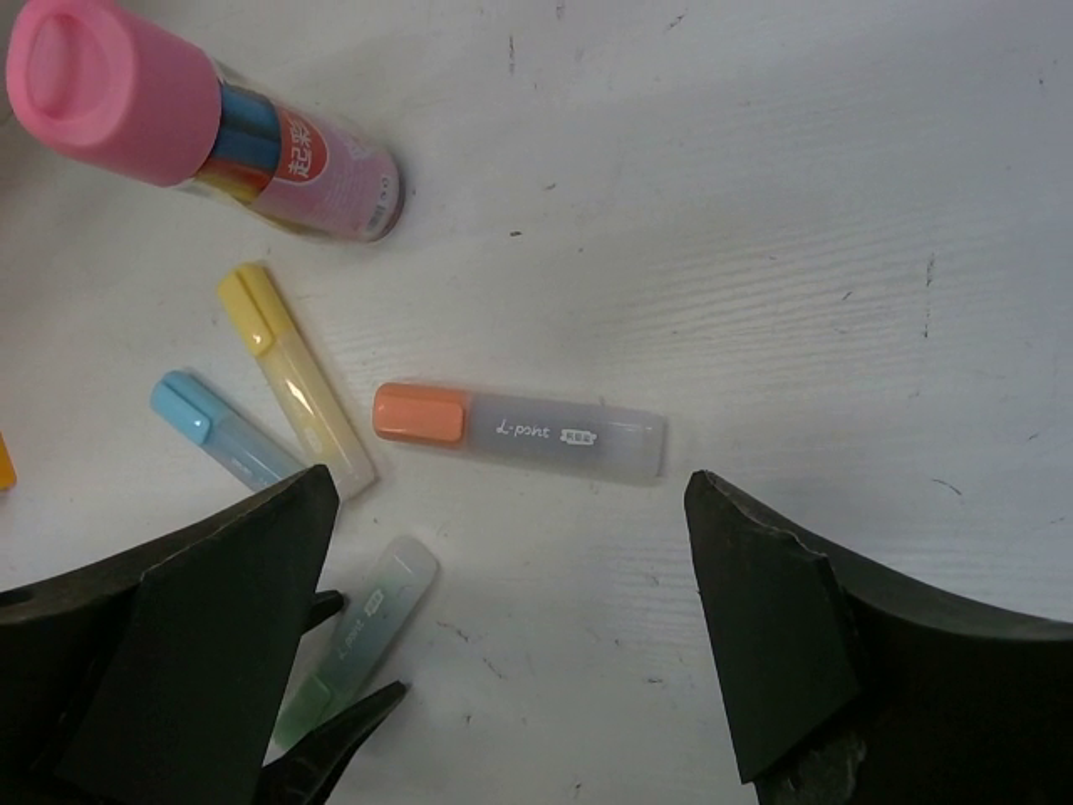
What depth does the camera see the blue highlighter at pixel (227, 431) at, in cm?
30.1 cm
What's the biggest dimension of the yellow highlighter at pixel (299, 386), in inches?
4.6 in
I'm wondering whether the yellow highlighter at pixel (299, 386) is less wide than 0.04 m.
Yes
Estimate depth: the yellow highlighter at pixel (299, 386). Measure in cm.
28.4 cm
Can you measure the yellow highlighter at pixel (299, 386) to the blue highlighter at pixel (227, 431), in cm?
4.8 cm
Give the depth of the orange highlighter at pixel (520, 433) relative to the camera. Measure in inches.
9.4 in
